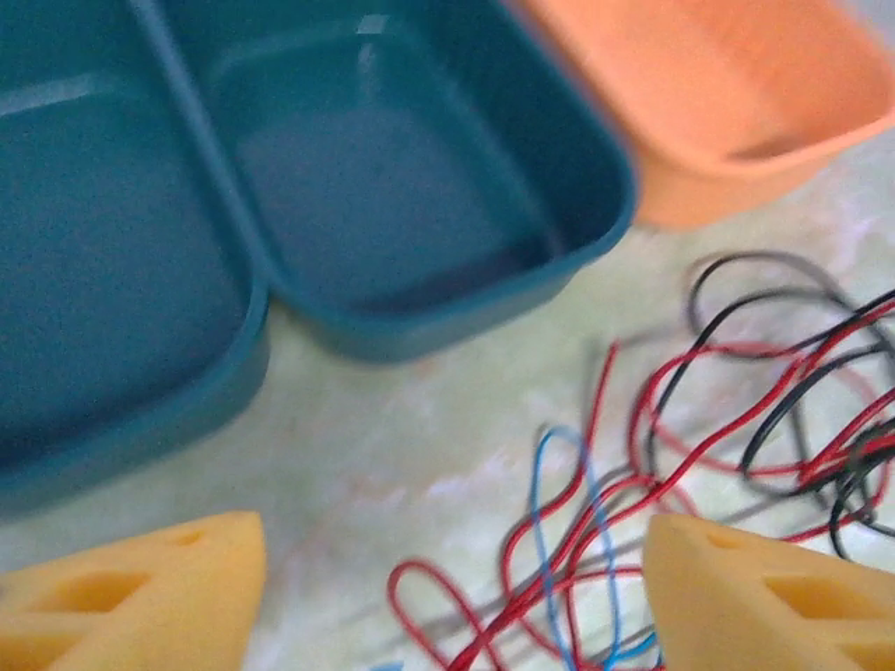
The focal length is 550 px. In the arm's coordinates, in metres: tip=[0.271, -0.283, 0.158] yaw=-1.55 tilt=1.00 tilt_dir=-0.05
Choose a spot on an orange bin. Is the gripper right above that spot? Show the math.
Orange bin: pixel (734, 97)
Where the gripper would land: (414, 571)
Offset right in the image ≈ 0.192 m
Offset up in the image ≈ 0.285 m
Image right, in the arm's axes = (cos(yaw), sin(yaw)) = (cos(-1.55), sin(-1.55)) = (0.021, -1.000)
Image up, in the arm's axes = (-sin(yaw), cos(yaw)) = (1.000, 0.021)
Move = offset right × image right + offset up × image up = 0.192 × (0.021, -1.000) + 0.285 × (1.000, 0.021) = (0.289, -0.186) m
Target = tip + move = (0.271, -0.283) + (0.289, -0.186) = (0.560, -0.469) m
Distance to move = √(0.289² + (-0.186)²) = 0.344 m
Lined up (within 0.02 m)? 0.344 ≥ 0.02, so no
